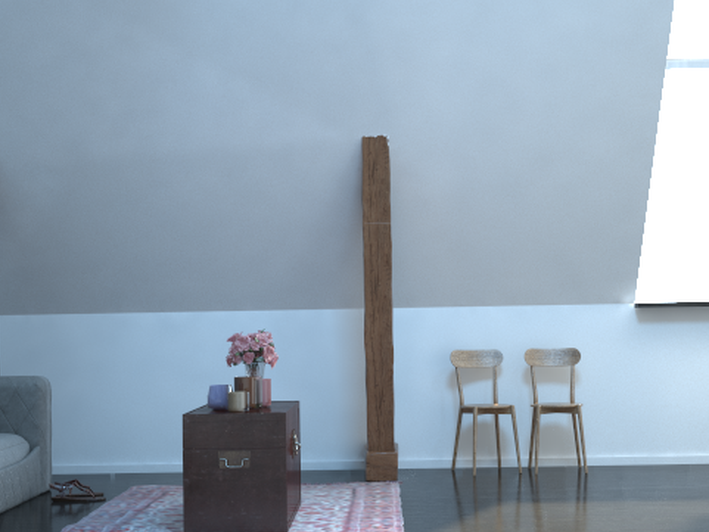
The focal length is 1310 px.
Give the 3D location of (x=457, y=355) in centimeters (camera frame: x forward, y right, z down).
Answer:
(764, 60, 52)

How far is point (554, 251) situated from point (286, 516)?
286 cm

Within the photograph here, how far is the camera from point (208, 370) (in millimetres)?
7810

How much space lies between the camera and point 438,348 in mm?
7789

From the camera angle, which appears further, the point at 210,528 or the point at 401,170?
the point at 401,170

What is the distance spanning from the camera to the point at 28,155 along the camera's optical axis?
7.15m

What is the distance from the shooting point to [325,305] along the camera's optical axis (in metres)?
7.80

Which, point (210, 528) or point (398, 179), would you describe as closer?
point (210, 528)

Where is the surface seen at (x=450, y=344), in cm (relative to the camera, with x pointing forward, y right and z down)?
(779, 57, 46)

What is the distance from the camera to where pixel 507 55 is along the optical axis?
676 centimetres

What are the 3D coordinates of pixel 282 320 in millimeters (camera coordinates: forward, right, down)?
(7813, -432, 325)

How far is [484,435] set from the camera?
776cm

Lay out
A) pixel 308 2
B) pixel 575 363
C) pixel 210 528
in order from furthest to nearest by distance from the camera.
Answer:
pixel 575 363, pixel 308 2, pixel 210 528

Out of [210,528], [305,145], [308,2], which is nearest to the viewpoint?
[210,528]

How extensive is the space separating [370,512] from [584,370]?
2321 millimetres

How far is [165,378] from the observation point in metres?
7.81

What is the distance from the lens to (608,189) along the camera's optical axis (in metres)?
7.27

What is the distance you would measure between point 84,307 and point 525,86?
2934 millimetres

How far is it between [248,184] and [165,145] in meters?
0.51

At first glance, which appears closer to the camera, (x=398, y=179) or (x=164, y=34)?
(x=164, y=34)

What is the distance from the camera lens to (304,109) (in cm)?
697

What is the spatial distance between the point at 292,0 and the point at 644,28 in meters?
1.80

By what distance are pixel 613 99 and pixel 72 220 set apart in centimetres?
308
